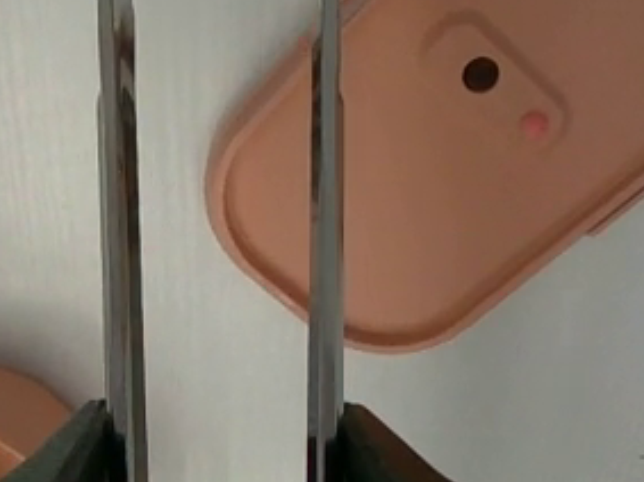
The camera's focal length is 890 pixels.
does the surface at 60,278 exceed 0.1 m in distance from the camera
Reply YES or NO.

YES

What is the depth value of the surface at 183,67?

0.263 m

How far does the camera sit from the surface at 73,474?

0.103 m

